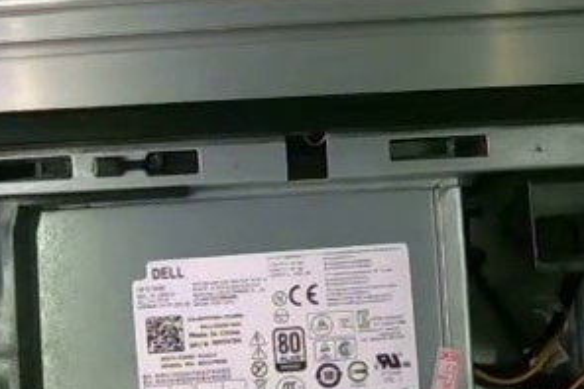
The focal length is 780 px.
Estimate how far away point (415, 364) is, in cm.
21.6
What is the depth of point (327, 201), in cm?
21.7
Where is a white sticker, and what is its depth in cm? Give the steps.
Position in the image: (280, 329)
Edge pixels: (137, 340), (411, 318)
Apparent span = √((411 - 137)² + (340 - 318)²) = 275 px
Real span ≈ 7.6 cm
Distance = focal length × real span / apparent span = 780 × 7.6 / 275 = 21.6 cm
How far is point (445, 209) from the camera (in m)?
0.218
